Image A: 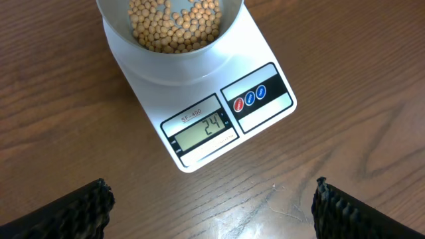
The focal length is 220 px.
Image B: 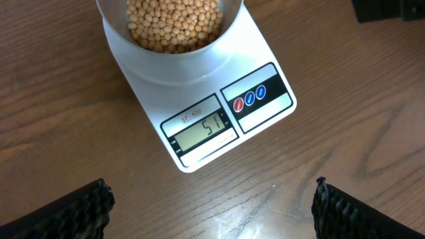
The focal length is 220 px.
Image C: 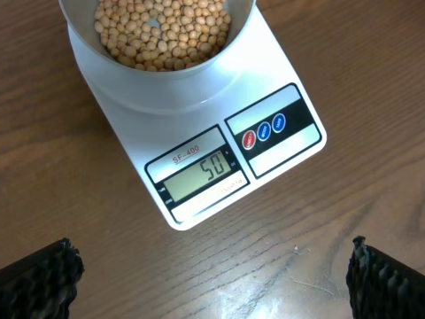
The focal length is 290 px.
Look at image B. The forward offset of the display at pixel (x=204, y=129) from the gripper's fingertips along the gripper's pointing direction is 13.1 cm.
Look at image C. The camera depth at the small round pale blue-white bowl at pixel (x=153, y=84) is 19.5 cm.
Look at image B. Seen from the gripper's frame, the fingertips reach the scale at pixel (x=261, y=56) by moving 5.3 cm to the right, 3.0 cm up and 17.3 cm forward.
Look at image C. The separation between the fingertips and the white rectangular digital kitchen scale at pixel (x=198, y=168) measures 13.7 cm.
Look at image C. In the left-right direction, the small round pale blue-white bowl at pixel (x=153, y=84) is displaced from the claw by 4.2 cm to the left.
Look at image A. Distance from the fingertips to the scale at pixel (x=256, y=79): 16.8 cm.
